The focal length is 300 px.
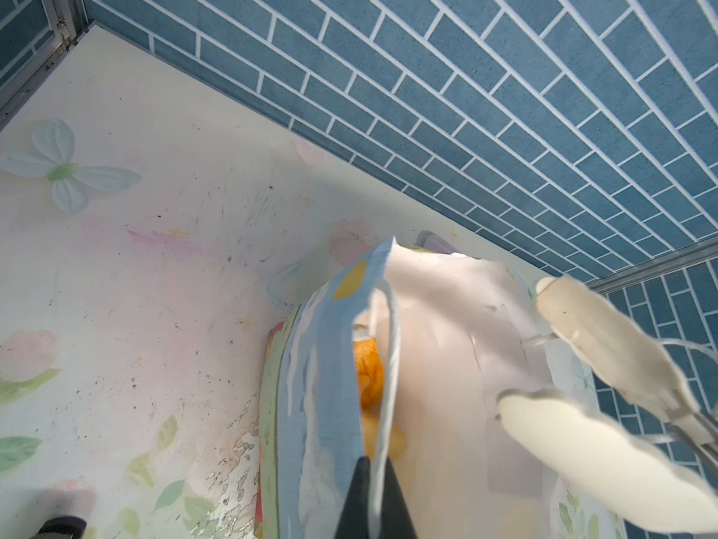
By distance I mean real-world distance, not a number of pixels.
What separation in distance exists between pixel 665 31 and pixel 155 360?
0.71 metres

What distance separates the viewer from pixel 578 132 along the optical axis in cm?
50.3

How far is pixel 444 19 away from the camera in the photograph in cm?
41.0

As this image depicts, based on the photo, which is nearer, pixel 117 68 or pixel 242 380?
pixel 242 380

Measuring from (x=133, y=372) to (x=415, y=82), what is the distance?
20.01 inches

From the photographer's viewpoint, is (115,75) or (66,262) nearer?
(66,262)

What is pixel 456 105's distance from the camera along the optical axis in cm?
49.4

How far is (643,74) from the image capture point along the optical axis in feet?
1.39

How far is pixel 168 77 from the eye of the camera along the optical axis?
19.52 inches

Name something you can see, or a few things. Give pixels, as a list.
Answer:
- white cord handle [392,336]

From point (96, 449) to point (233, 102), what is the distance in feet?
1.57

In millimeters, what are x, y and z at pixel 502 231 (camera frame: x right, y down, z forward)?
(346, -81, 717)

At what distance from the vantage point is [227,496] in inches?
12.26

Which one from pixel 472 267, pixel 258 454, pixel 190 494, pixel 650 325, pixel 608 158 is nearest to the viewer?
pixel 472 267

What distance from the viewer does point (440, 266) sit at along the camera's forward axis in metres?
0.20

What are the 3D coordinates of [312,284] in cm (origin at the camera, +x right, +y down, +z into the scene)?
(-6.8, 2.4, 45.6)

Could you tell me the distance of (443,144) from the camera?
0.55 meters

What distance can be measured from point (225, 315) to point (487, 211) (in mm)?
565
